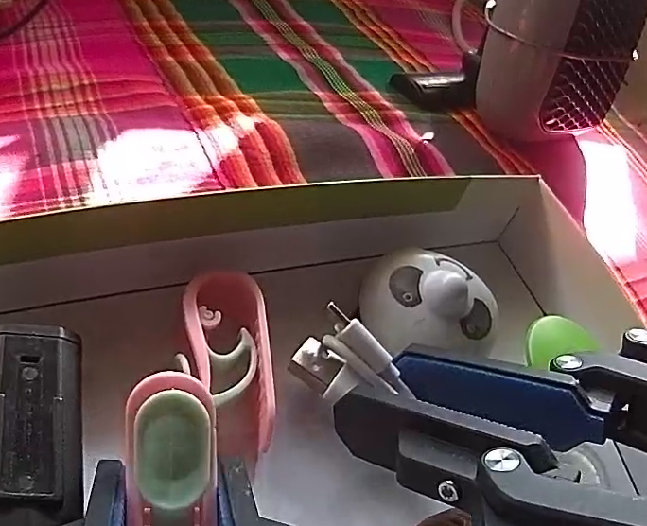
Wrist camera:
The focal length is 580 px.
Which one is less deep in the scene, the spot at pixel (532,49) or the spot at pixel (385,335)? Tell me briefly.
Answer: Should be the spot at pixel (385,335).
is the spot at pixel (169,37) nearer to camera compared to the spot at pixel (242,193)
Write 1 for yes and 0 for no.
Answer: 0
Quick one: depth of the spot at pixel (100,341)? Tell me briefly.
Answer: Around 0.145 meters.
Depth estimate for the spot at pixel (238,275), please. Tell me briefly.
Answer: About 0.152 meters.
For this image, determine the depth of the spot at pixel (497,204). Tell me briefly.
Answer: It's about 0.208 meters away.
